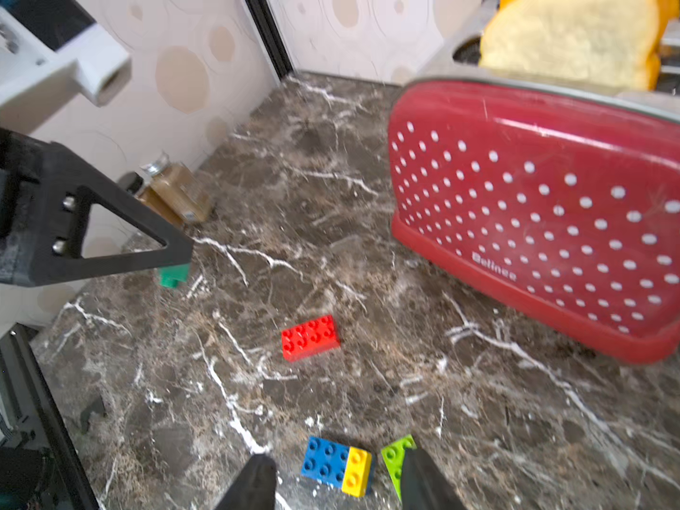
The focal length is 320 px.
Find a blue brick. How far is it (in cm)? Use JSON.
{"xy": [326, 455], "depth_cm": 29.8}
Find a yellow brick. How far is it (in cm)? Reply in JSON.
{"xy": [360, 457], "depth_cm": 28.3}
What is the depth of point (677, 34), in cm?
18.1
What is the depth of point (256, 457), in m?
0.09
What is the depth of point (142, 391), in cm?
42.3
